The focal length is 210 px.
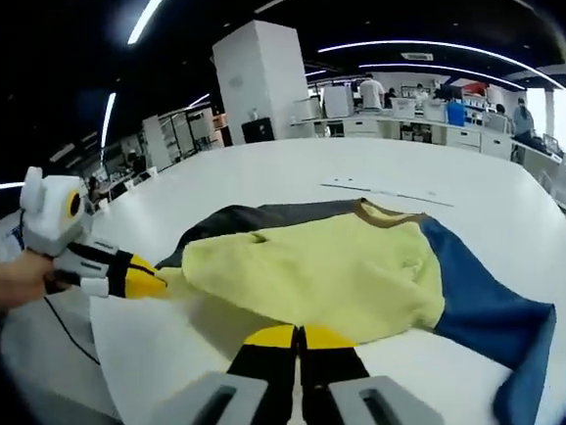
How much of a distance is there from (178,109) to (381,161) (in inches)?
257.45

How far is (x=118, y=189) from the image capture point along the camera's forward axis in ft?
11.56

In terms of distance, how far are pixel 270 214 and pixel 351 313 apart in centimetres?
24.8

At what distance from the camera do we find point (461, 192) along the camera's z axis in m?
0.34

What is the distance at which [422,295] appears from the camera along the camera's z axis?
15.8 cm

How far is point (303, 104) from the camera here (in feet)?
7.61

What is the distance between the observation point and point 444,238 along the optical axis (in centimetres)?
22.6

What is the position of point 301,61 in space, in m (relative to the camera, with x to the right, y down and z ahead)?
(0.251, -2.467, 2.678)

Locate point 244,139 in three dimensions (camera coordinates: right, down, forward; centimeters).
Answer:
(-59.1, -111.2, 296.3)

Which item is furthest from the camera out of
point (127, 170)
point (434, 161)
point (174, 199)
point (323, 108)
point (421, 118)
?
point (127, 170)

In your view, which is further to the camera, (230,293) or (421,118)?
(421,118)

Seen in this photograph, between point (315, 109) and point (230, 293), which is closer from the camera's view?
point (230, 293)

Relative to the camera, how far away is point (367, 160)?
607 millimetres

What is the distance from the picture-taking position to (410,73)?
409.4cm

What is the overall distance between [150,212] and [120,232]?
0.13 metres

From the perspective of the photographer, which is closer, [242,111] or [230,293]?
[230,293]

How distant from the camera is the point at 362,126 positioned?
199.9cm

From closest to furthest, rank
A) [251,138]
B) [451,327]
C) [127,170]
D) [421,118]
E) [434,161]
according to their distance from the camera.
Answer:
[451,327]
[434,161]
[421,118]
[251,138]
[127,170]

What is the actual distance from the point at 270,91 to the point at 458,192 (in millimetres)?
2664

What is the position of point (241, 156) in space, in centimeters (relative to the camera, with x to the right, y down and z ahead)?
(-22.5, -30.6, 107.2)

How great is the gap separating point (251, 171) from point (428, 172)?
58.0 centimetres

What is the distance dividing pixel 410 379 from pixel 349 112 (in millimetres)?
2491

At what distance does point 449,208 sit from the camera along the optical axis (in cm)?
30.2
